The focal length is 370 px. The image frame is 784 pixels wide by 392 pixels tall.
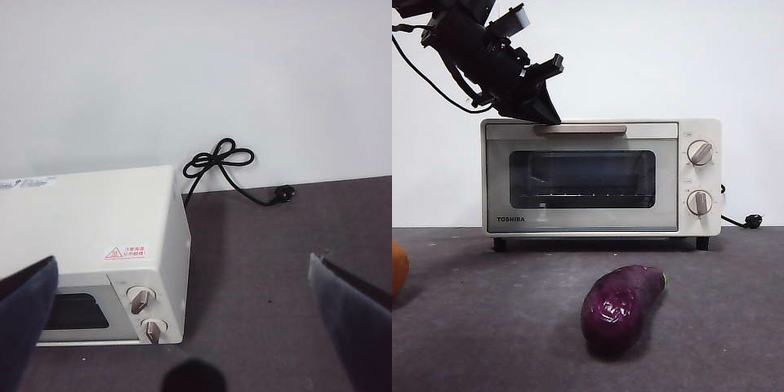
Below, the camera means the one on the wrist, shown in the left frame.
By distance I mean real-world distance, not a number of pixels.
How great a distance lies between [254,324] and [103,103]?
1.581 feet

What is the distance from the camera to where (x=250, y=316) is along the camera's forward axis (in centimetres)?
58.8

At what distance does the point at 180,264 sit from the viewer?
56.7cm

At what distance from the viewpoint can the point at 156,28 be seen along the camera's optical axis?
24.20 inches

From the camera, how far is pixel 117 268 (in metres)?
0.432

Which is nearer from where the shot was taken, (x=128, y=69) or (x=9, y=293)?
(x=9, y=293)

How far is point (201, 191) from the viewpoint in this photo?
836 millimetres

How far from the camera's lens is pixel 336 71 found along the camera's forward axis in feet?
2.137

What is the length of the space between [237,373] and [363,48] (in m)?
0.554

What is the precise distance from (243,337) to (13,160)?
60.2 cm

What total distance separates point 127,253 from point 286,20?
0.449 meters

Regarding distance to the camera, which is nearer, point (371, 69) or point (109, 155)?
point (371, 69)

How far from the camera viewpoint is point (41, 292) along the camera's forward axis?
0.112 meters

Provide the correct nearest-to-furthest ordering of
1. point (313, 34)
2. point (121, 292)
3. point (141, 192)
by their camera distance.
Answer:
point (121, 292)
point (141, 192)
point (313, 34)

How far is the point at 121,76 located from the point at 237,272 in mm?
413

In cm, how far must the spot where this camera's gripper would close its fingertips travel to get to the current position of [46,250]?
39.2

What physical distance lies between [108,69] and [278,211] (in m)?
0.429

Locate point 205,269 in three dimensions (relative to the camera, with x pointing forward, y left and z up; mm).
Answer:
(669, -18, -134)

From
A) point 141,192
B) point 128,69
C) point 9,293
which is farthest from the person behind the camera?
point 128,69

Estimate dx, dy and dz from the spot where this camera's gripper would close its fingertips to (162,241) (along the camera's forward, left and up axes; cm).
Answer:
(33.1, 3.9, -3.2)

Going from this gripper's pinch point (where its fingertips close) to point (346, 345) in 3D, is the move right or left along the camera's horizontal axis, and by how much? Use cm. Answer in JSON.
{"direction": "right", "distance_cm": 4.7}

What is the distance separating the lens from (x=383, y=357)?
9.5 cm

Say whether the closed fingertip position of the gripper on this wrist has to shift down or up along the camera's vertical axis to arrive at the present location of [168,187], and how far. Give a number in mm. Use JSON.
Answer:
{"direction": "up", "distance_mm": 38}

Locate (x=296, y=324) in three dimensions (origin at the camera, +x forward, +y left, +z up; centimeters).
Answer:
(56.9, -15.4, -19.7)

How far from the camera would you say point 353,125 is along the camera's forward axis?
71.8 centimetres

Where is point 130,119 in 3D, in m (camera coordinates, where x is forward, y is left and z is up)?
(0.725, 0.128, 0.153)

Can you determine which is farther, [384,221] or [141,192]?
[384,221]
